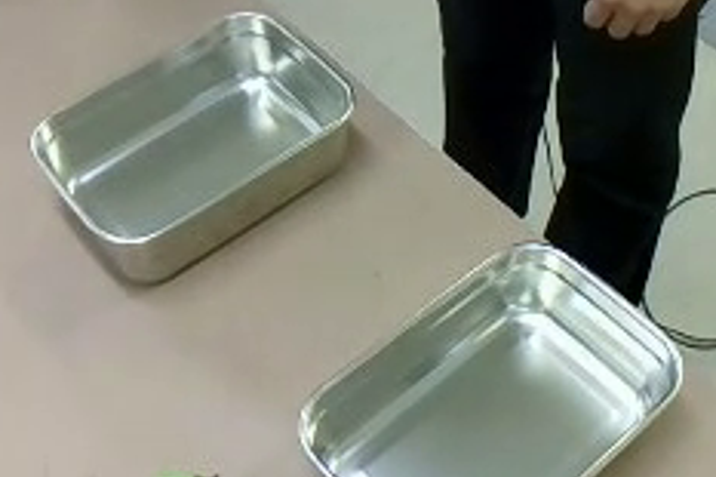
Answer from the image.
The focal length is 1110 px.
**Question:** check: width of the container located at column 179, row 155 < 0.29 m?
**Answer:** yes

